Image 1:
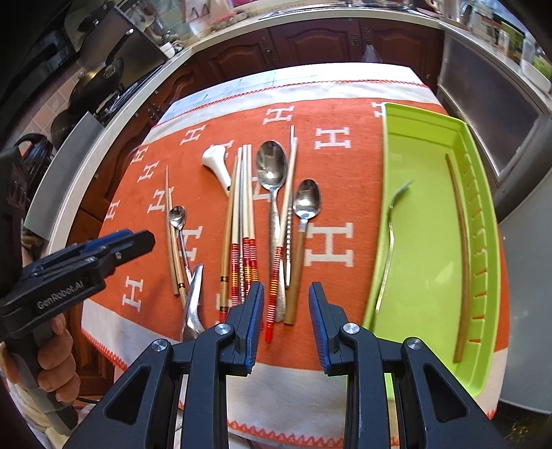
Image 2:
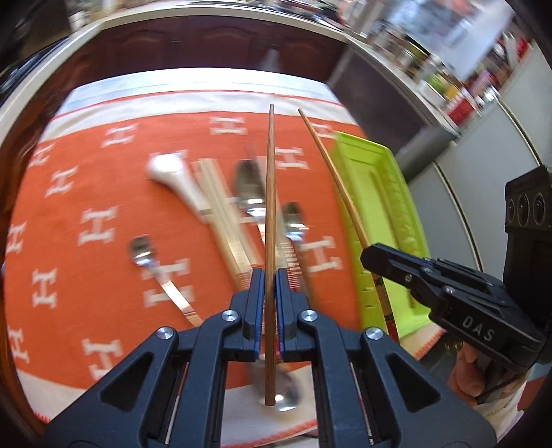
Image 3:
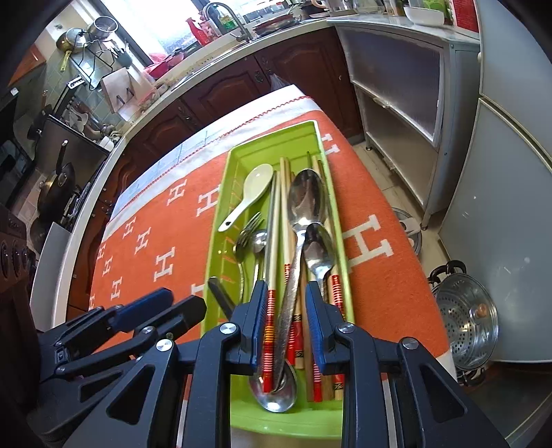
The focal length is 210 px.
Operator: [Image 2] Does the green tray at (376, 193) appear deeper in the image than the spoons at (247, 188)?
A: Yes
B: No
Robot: A: Yes
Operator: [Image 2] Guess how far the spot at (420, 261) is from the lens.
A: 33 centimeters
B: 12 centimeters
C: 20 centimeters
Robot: B: 12 centimeters
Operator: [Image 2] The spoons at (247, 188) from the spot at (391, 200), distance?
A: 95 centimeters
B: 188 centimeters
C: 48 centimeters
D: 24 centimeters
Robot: D: 24 centimeters
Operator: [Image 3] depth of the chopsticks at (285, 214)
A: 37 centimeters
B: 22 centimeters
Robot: B: 22 centimeters
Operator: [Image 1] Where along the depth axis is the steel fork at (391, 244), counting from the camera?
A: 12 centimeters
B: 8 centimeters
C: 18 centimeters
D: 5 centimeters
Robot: C: 18 centimeters
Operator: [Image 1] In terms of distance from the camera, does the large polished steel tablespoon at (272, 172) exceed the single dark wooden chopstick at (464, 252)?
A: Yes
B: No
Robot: A: Yes
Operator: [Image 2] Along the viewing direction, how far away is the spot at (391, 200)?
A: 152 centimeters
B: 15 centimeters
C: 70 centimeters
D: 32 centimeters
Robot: D: 32 centimeters
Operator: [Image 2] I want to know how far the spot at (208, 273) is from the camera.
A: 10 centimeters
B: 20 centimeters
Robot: B: 20 centimeters
